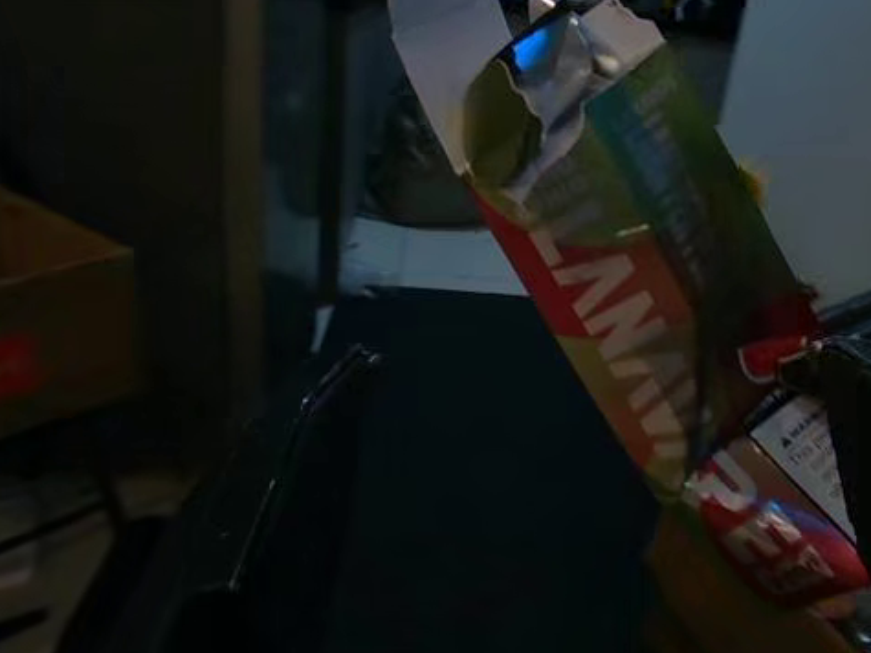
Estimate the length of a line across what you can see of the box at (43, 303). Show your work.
Actual size: about 24.4 cm
Edge pixels: (43, 208), (43, 422)
Size in the image = 422 - 208 = 214 px
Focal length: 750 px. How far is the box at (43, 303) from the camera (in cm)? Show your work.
Depth = focal length * actual size / size in the image = 750 * 24.4 / 214 = 85.5 cm
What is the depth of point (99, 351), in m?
0.854
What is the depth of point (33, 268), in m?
0.851
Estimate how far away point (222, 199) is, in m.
0.992
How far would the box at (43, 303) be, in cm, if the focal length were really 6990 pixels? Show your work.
Depth = focal length * actual size / size in the image = 6990 * 24.4 / 214 = 797.0 cm
